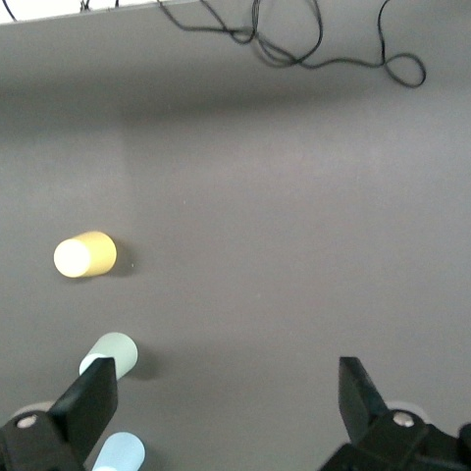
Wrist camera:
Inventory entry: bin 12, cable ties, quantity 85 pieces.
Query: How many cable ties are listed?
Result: The entry lists 85 pieces.
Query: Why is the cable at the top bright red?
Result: It isn't red; it's black.
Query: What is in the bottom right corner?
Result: It is a black gripper finger with a round screw-like fitting.
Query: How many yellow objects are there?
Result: Just one.
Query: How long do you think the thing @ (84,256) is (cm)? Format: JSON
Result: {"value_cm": 10.3}
